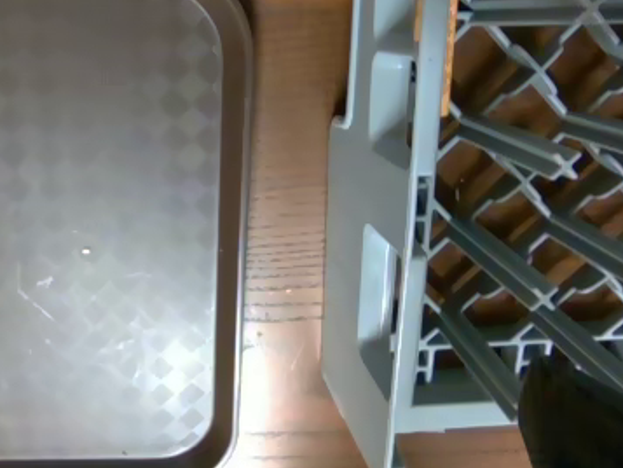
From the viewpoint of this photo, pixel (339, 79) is 28.5 cm away.
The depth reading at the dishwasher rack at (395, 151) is 21.5 cm.
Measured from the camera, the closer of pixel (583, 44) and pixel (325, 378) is pixel (583, 44).
